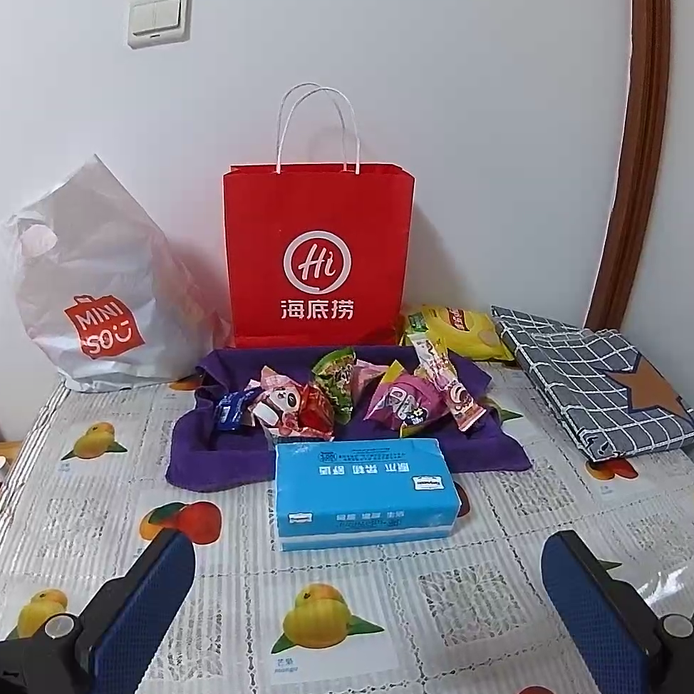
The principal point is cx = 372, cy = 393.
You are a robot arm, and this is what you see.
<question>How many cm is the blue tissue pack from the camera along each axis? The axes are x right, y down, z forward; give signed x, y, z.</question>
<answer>(-1.8, 6.7, 35.5)</answer>
